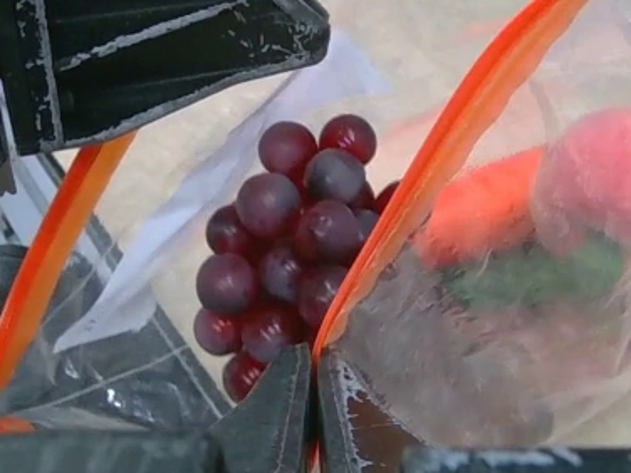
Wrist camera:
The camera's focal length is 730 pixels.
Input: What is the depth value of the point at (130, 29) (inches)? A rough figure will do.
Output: Close to 6 inches.
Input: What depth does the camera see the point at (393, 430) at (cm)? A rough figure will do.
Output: 9 centimetres or so.
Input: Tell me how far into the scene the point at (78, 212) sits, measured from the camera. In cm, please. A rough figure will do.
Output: I'd estimate 19 centimetres.
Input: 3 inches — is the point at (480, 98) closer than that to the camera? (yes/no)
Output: No
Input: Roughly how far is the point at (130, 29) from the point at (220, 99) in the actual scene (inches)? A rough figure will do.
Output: My estimate is 13 inches.
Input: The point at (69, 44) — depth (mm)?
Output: Approximately 153 millimetres.
